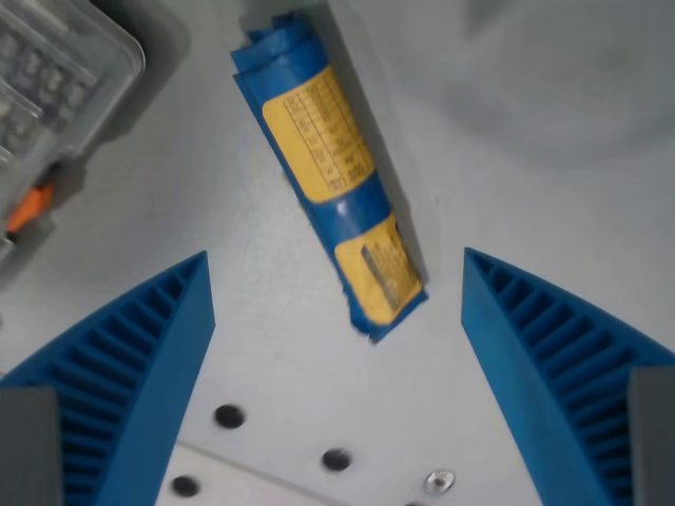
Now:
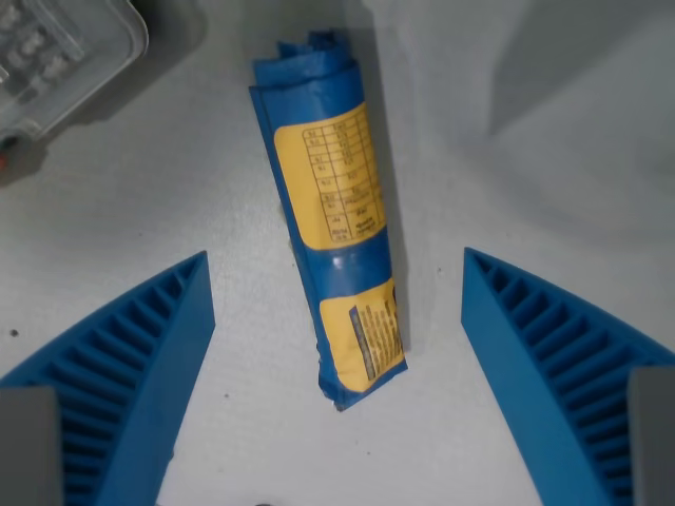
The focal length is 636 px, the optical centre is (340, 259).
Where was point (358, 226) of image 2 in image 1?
[349, 173]
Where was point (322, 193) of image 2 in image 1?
[312, 151]
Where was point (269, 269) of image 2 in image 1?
[289, 233]
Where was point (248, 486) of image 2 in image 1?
[317, 433]
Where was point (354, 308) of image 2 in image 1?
[364, 247]
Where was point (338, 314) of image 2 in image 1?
[351, 256]
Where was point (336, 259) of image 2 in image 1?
[339, 207]
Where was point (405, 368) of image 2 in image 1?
[425, 297]
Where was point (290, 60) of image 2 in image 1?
[259, 44]
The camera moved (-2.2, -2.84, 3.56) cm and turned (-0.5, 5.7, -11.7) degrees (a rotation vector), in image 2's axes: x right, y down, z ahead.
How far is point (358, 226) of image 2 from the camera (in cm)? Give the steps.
Same point in image 1: (349, 173)
Lens distortion: small
Without the rotation = (349, 173) rotated by (0.5, -5.7, 11.7) degrees = (304, 164)
Disparity in y = 164 - 226 = -62 px
Pixels from centre = 164 - 259 = -95 px
Depth = (focal length * move down - pixels from centre * move ahead) / disparity = (636 * (-2.84) - (-95) * 3.56) / (-62) = (-1806.24 - (-338.2)) / (-62) = -1468.04 / (-62) = 23.7 cm
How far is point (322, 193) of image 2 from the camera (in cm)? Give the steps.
Same point in image 1: (312, 151)
Lens distortion: small
Without the rotation = (312, 151) rotated by (0.5, -5.7, 11.7) degrees = (272, 135)
Disparity in y = 135 - 193 = -58 px
Pixels from centre = 135 - 259 = -124 px
Depth = (focal length * move down - pixels from centre * move ahead) / disparity = (636 * (-2.84) - (-124) * 3.56) / (-58) = (-1806.24 - (-441.44)) / (-58) = -1364.8 / (-58) = 23.5 cm
